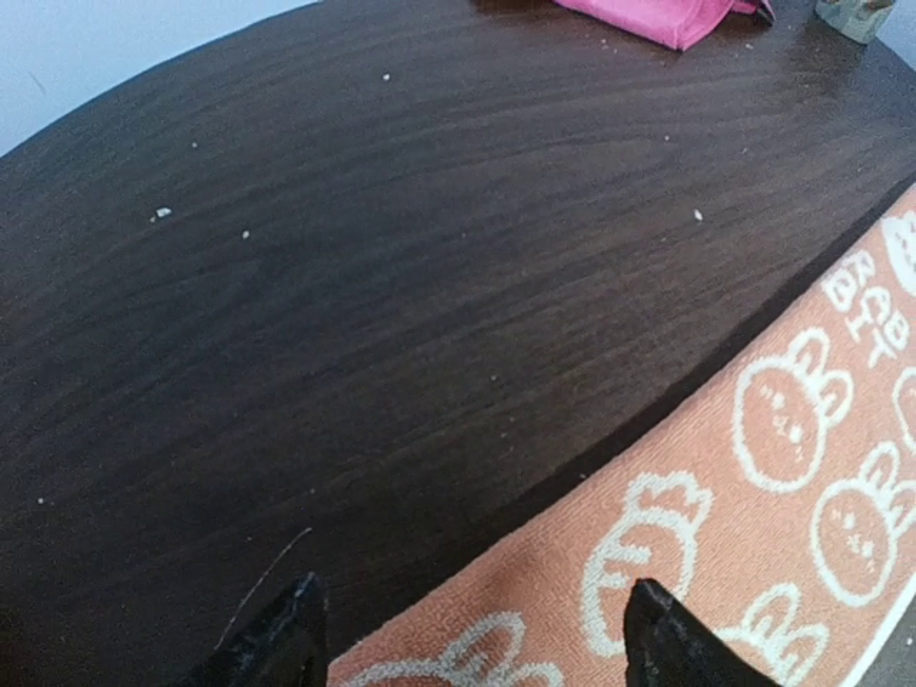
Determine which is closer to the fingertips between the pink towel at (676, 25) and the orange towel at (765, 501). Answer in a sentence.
Given the pink towel at (676, 25) and the orange towel at (765, 501), the closer one to the gripper is the orange towel.
